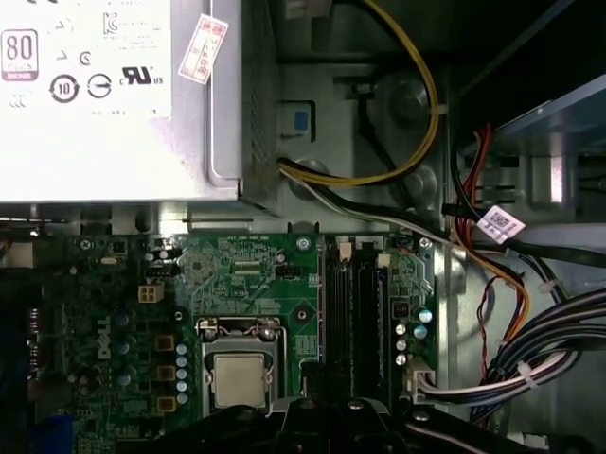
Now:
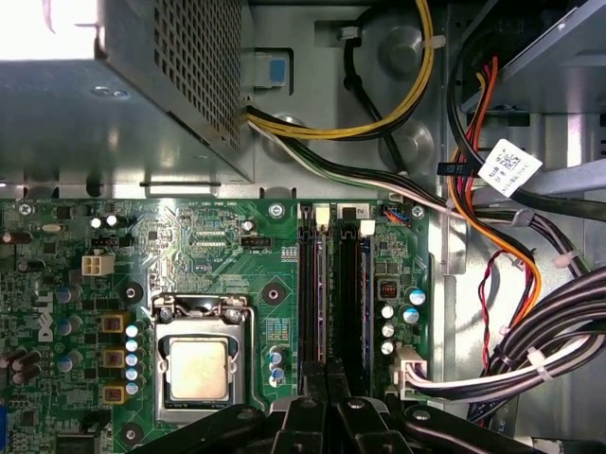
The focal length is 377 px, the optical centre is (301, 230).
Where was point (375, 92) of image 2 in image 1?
[386, 138]
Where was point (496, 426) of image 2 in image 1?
[493, 425]
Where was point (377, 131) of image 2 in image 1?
[391, 179]
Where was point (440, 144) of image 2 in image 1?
[442, 182]
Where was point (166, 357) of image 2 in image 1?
[211, 371]
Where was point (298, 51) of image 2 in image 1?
[319, 103]
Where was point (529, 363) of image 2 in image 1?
[519, 374]
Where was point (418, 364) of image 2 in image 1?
[427, 374]
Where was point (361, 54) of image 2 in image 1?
[373, 105]
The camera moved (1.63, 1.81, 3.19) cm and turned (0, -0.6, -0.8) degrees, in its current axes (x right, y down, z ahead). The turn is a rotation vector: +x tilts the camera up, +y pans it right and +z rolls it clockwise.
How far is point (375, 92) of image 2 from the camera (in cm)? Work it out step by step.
In image 1: (386, 138)
Lens distortion: small
With the camera's turn undone = (386, 138) rotated by (0, 0.6, 0.8) degrees = (391, 139)
Parallax in y = 139 − 92 = 47 px
Pixels from centre = 139 − 230 = -91 px
Depth = (focal length × move down − pixels from centre × move ahead) ÷ parallax = (377 × 1.81 − (-91) × 3.19) ÷ 47 = (682.37 − (-290.29)) ÷ 47 = 972.66 ÷ 47 = 20.7 cm
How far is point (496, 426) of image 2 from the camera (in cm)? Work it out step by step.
In image 1: (493, 425)
Lens distortion: small
With the camera's turn undone = (493, 425) rotated by (0, 0.6, 0.8) degrees = (495, 429)
Parallax in y = 429 − 426 = 3 px, too small to triangulate
Estimated depth ≈ 13.7 cm
